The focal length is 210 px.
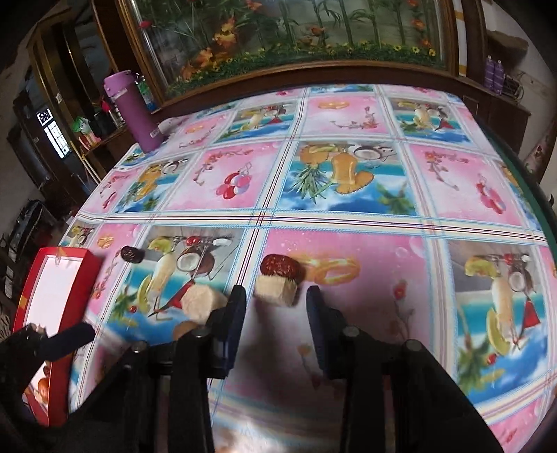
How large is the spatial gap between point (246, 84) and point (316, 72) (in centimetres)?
37.0

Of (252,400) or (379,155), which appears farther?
(379,155)

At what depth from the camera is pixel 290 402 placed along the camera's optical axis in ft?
0.310

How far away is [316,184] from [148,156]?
38.6 cm

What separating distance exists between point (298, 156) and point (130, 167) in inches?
15.53

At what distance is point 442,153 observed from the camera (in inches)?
7.53

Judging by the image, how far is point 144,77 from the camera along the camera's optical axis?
2.956ft

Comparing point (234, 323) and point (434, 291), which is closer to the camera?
point (234, 323)

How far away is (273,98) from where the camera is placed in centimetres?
37.0

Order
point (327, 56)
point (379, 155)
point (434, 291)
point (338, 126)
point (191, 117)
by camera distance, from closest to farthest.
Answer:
point (434, 291)
point (379, 155)
point (338, 126)
point (191, 117)
point (327, 56)

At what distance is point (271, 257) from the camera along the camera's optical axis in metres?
0.140

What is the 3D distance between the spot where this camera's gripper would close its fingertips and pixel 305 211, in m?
0.079

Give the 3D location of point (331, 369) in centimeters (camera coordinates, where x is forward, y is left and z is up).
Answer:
(6.6, -2.0, -4.9)

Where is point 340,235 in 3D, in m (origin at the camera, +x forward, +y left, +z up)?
(0.156, -0.048, 0.000)

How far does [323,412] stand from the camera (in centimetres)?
8.7

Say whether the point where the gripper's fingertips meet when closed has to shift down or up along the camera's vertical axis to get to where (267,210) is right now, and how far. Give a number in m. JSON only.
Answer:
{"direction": "up", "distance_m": 0.058}

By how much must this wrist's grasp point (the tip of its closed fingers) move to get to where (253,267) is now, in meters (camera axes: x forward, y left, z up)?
(0.027, 0.017, 0.013)

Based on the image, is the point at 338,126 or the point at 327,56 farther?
the point at 327,56

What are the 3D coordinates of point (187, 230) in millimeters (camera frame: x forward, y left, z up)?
(199, 88, 5)

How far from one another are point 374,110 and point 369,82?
2.718 feet

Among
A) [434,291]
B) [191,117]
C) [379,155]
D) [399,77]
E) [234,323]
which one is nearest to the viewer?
[234,323]

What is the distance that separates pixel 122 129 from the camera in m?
1.092

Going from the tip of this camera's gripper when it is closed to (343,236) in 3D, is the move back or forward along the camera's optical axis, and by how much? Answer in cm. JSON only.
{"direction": "forward", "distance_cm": 2.6}

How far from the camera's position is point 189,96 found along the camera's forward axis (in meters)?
1.005

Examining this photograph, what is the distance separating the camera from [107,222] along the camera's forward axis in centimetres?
26.6

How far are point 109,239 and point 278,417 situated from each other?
293 mm

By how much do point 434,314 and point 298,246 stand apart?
11.0 cm
